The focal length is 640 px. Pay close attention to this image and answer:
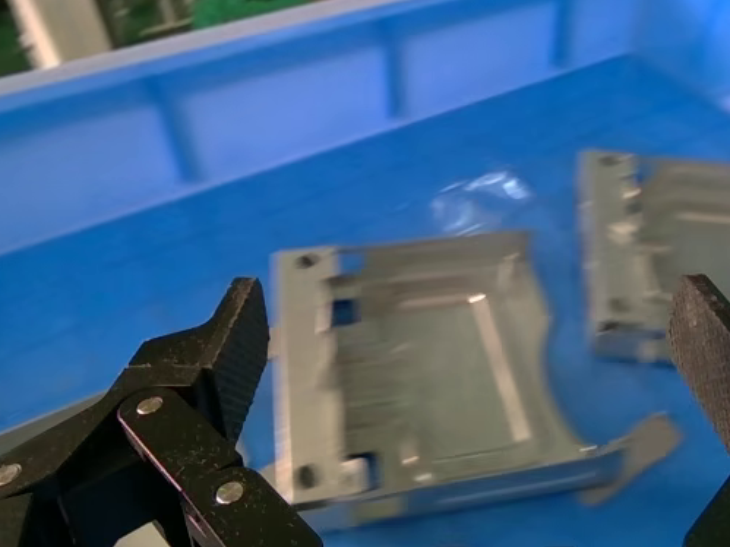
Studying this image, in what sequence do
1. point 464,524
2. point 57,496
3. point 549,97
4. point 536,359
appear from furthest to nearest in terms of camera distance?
point 549,97, point 536,359, point 464,524, point 57,496

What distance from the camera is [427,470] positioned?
0.743ft

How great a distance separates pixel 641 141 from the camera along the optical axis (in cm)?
35.8

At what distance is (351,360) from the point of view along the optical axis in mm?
261

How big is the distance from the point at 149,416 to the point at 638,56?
425 mm

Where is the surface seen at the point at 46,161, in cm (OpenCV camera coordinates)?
(-14.4, -5.1, 30.1)

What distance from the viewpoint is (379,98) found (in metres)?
0.360

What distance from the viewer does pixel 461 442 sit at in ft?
0.765

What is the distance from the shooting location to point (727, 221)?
0.302 metres

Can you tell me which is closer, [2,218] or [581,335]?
[581,335]

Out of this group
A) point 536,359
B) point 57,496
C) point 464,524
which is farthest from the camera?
point 536,359

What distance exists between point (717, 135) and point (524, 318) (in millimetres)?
197

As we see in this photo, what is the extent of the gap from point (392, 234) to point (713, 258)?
153 millimetres

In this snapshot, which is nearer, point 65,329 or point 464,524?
point 464,524

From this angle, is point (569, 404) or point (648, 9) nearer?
point (569, 404)

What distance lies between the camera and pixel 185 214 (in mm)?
329

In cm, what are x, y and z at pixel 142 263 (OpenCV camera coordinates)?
(-10.2, -0.5, 30.6)

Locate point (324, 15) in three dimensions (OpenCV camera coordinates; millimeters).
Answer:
(-20, -133, 325)

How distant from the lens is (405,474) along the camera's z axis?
0.226 metres

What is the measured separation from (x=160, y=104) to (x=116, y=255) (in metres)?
0.074

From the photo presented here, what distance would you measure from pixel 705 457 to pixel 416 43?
0.253 metres

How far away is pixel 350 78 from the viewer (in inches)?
13.61

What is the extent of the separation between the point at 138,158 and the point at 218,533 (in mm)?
269
